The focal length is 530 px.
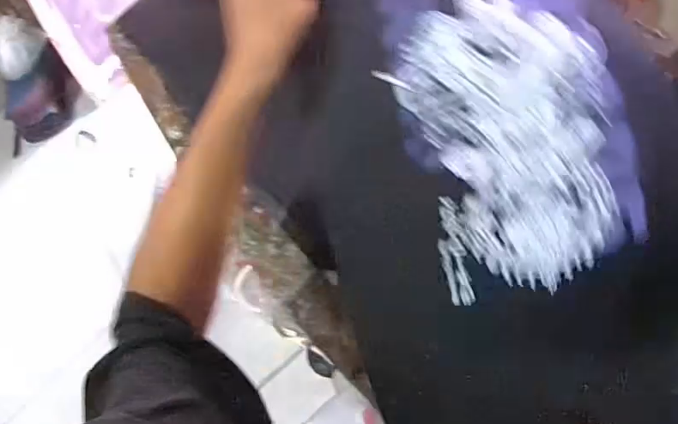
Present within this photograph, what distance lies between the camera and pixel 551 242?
1.401 feet

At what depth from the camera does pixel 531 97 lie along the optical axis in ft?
1.31

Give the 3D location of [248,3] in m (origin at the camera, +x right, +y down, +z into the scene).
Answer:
(-0.074, -0.152, 0.374)

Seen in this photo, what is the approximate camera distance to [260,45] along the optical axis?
0.38 meters

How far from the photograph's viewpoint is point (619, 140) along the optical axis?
1.295 ft

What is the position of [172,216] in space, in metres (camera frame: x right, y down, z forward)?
(-0.130, 0.007, 0.399)

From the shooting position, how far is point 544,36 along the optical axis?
1.334 ft

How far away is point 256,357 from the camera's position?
115.9 centimetres

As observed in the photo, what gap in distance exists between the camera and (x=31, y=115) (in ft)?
5.18

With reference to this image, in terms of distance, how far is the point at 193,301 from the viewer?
0.42 metres

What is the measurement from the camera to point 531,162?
1.347 ft
